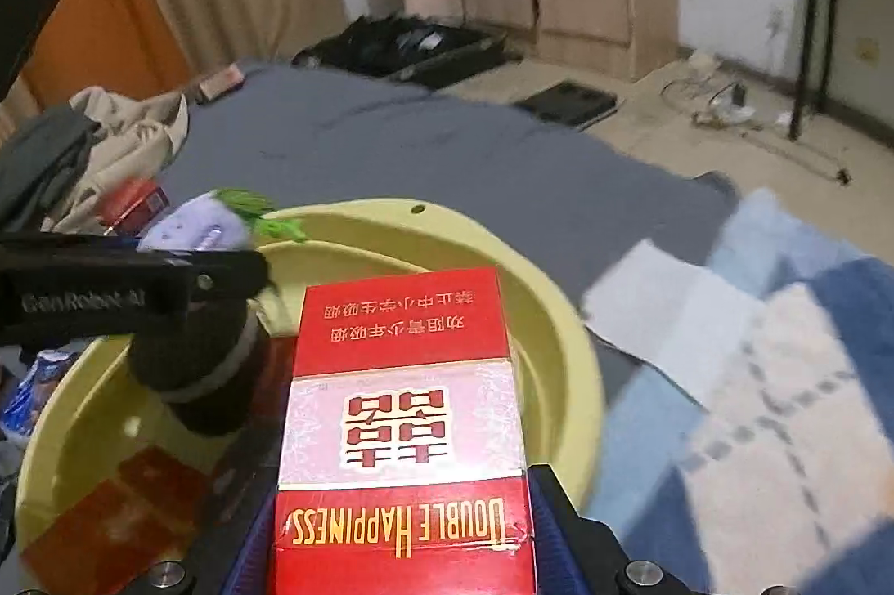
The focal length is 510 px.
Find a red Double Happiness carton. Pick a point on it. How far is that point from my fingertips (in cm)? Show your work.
Where the fingertips would meet: at (404, 494), depth ≈ 12.9 cm
Red Double Happiness carton: at (403, 521), depth ≈ 10.2 cm
Forward = object depth − fingertip depth = 10.2 − 12.9 = -2.7 cm
Right of the fingertips ≈ 0.0 cm
Down from the fingertips ≈ -0.2 cm
Straight-line distance = √(forward² + right² + down²) = √((-2.7)² + 0.0² + (-0.2)²) = 2.7 cm
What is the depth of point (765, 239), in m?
0.264
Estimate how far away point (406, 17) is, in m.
1.899
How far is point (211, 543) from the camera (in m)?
0.085
